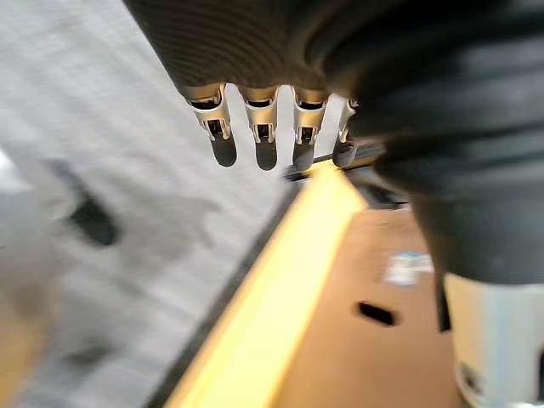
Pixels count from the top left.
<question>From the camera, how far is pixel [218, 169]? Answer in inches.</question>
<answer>24.7 in</answer>
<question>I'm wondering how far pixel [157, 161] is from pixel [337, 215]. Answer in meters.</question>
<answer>0.408 m</answer>
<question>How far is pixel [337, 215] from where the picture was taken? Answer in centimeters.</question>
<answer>57.0 cm</answer>
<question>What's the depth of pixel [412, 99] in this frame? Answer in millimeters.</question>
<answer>54 mm</answer>
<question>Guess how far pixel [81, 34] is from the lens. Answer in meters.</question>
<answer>0.480 m</answer>
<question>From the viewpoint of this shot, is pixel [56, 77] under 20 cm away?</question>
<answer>no</answer>
